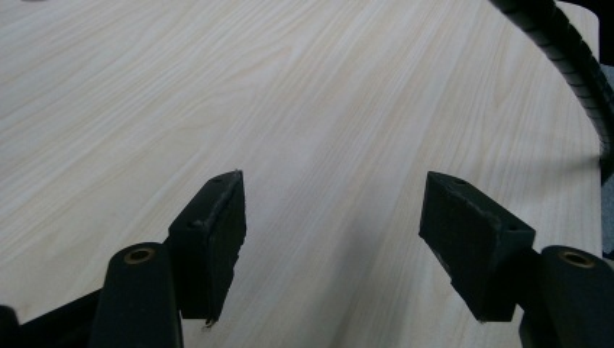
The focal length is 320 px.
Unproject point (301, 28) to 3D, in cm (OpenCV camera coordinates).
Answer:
(-0.5, -13.2, 28.4)

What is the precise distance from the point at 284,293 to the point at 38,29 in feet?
1.067

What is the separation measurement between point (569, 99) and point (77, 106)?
0.361 m

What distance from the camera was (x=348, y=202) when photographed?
0.587 ft

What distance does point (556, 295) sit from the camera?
5.7 cm

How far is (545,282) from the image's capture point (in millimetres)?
61

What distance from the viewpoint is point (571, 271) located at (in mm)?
60

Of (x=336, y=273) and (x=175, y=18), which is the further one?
(x=175, y=18)

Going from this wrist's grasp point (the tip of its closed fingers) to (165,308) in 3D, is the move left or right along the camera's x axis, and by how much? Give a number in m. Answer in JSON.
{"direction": "left", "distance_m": 0.033}

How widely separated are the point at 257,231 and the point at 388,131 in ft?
0.361

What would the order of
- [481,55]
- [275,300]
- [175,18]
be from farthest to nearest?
[175,18] > [481,55] > [275,300]

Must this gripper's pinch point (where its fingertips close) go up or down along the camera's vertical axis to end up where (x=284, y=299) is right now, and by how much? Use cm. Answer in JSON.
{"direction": "down", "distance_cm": 5.1}

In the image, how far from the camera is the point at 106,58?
0.256m

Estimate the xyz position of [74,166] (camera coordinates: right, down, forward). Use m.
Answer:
(-0.143, -0.005, 0.192)

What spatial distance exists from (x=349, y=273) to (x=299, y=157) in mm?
78

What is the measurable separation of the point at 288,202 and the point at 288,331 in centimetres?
6.7

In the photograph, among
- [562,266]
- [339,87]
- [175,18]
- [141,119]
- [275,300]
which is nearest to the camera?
[562,266]

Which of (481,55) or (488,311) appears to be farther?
(481,55)

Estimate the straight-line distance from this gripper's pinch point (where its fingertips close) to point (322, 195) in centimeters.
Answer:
6.8

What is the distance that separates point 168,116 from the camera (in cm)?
21.8

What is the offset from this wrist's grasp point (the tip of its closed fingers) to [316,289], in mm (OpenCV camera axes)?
(-5, 48, 37)

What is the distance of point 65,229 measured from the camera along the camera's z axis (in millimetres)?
167

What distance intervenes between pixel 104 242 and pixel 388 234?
0.489 ft

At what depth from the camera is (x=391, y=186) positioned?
0.609ft

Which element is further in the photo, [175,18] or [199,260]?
[175,18]

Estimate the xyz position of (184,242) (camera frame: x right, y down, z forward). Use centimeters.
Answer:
(-2.7, 1.5, 6.9)

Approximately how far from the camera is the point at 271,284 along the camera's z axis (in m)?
0.151
